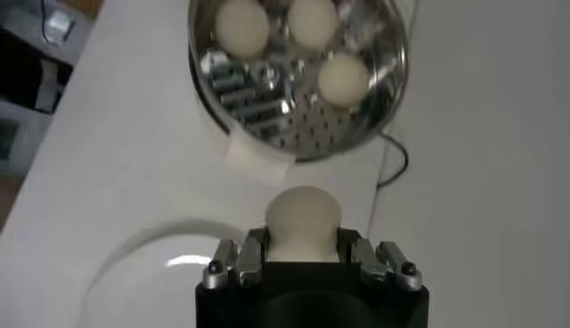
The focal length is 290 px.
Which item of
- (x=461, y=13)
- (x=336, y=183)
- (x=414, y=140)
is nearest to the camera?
(x=336, y=183)

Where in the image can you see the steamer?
(297,76)

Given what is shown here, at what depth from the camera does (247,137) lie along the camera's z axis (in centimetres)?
34.2

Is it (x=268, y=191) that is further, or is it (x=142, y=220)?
(x=268, y=191)

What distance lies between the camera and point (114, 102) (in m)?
0.489

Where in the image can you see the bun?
[304, 220]

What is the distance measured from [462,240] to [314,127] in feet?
1.614

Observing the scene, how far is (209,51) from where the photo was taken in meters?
0.399

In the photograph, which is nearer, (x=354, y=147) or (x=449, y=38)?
(x=354, y=147)

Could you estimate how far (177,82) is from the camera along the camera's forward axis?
1.714 feet

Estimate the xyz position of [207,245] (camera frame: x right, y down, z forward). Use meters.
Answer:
(-0.138, 0.137, 0.499)

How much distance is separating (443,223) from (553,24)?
2.325 feet

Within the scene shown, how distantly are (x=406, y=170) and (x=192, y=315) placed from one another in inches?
20.14

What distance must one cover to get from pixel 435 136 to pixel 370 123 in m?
0.351

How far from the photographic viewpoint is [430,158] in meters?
0.667

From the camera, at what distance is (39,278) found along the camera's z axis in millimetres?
434

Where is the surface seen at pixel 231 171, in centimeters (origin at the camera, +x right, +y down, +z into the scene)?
(-10.5, 1.1, 53.4)

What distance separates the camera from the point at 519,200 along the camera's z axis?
737 mm

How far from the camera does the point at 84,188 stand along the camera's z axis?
0.463 m
